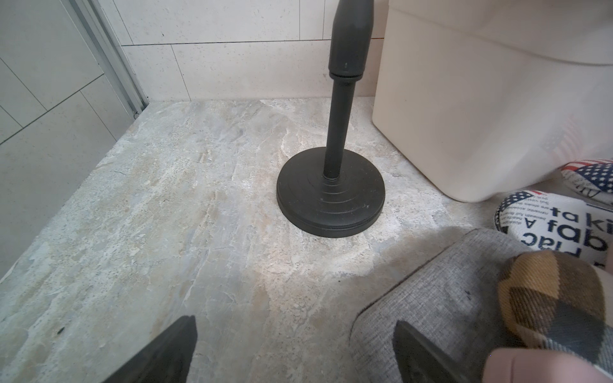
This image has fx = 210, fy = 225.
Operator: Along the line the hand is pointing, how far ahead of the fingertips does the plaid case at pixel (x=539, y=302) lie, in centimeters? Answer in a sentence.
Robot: The gripper's remaining advance to be level with the plaid case at pixel (x=539, y=302) is 0.8 centimeters.
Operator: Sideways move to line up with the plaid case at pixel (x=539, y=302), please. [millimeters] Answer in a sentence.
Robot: To line the gripper up with the plaid case at pixel (x=539, y=302), it needs to move 116 millimeters right.
